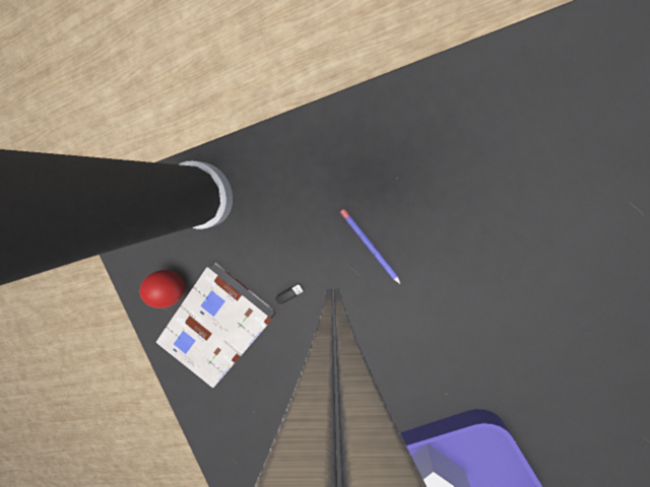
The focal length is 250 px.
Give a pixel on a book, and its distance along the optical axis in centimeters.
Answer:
[215,325], 37.5 centimeters

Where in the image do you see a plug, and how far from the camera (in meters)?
(288, 293), 0.354 meters

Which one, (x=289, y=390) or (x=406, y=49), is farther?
(x=406, y=49)

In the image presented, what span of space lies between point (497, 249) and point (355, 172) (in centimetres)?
19.6

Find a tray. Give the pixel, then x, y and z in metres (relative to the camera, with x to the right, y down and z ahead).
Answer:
(476, 448), at (0.226, 0.306, 0.370)

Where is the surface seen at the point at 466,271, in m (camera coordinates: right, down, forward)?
(0.180, 0.035, 0.315)

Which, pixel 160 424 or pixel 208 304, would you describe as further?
pixel 160 424

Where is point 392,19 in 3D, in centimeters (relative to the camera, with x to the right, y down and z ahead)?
(24.6, -81.5, 90.5)

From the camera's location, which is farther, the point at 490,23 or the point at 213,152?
the point at 490,23

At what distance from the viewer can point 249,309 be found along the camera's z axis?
35.8cm

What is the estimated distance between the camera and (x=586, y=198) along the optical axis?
275mm

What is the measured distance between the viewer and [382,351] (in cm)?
36.2

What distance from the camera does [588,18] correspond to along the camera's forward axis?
24.0 cm

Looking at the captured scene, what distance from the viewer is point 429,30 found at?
895mm

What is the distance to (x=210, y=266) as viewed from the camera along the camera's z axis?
14.83 inches

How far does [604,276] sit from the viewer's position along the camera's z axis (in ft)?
0.952

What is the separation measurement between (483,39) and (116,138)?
153.2 centimetres

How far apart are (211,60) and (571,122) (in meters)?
1.249

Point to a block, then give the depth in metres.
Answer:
(439,469), 0.354 metres

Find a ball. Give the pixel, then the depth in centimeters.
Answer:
(161,288), 34.3 centimeters

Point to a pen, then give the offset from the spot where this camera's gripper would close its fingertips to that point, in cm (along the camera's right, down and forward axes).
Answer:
(370,245), offset (5.4, -2.6, 18.6)

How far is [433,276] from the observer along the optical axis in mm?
324

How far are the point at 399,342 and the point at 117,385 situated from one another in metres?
2.066
